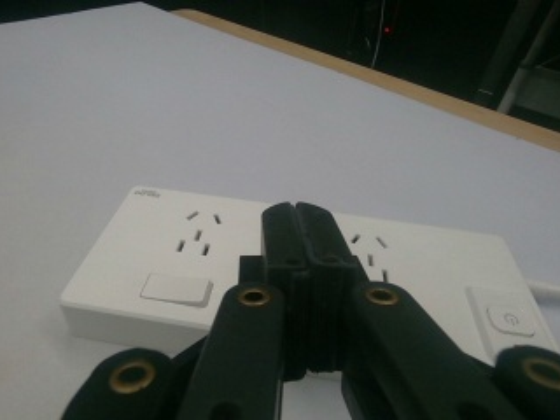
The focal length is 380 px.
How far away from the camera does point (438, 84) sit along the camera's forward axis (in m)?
1.92

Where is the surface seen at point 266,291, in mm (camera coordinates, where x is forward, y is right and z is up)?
(73, -3, -16)

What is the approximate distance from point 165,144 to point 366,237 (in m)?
0.18

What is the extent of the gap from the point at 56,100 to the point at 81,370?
28.2 cm

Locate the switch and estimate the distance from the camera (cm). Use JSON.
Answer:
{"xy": [504, 319], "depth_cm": 17.4}

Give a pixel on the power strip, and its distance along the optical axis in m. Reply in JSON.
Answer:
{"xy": [226, 245], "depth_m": 0.194}

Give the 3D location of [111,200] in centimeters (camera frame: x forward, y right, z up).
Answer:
(24.7, -11.3, 0.6)

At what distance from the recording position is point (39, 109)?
327 millimetres

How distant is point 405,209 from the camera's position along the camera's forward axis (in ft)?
0.90

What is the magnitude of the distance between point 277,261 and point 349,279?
0.01m

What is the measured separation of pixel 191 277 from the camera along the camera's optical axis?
0.17m

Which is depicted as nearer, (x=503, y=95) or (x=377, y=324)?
(x=377, y=324)

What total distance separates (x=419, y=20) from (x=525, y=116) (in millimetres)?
660

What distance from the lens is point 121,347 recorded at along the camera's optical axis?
0.17 meters

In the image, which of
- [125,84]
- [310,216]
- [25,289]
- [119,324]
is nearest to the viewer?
[310,216]

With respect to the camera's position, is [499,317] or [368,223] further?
[368,223]

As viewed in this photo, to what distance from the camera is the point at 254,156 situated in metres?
0.30

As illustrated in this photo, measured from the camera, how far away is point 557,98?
61.40 inches

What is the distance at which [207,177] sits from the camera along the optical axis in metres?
0.28

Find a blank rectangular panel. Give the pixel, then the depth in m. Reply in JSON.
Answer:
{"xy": [175, 289], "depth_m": 0.167}
